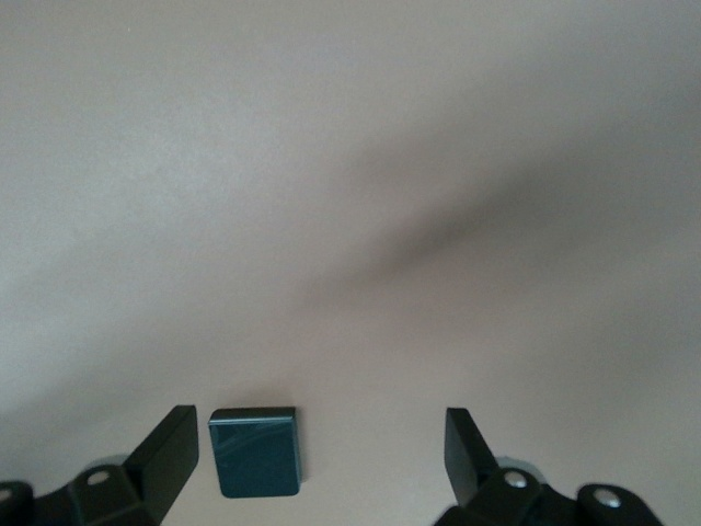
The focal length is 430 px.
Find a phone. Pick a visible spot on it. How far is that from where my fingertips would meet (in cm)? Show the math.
Where the fingertips would meet: at (325, 419), depth ≈ 16.4 cm
Phone: at (255, 452), depth ≈ 35.9 cm
Ahead = object depth − fingertip depth = 35.9 − 16.4 = 19.5 cm
Right of the fingertips ≈ -7.2 cm
Down from the fingertips ≈ 10.0 cm
Total distance = √(ahead² + right² + down²) = √(19.5² + (-7.2)² + 10.0²) = 23.1 cm
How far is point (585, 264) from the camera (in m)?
0.330
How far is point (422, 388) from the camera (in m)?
0.361
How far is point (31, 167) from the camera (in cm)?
30.7
